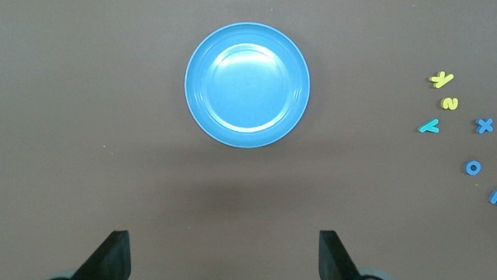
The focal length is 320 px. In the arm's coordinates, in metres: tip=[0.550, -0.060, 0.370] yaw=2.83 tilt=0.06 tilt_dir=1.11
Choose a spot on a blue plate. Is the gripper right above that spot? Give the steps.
Blue plate: pixel (246, 86)
Going straight down, the gripper lands at: (241, 121)
Offset right in the image ~ 0.011 m
Offset up in the image ~ 0.057 m
Image right, in the arm's axes = (cos(yaw), sin(yaw)) = (cos(2.83), sin(2.83)) = (-0.952, 0.307)
Image up, in the arm's axes = (-sin(yaw), cos(yaw)) = (-0.307, -0.952)
Move = offset right * image right + offset up * image up = 0.011 * (-0.952, 0.307) + 0.057 * (-0.307, -0.952) = (-0.028, -0.051) m
Goal = tip + move = (0.550, -0.060) + (-0.028, -0.051) = (0.522, -0.111) m
Length of the move = sqrt((-0.028)**2 + (-0.051)**2) = 0.058 m
Lined up (within 0.02 m)? 0.058 >= 0.02, so no
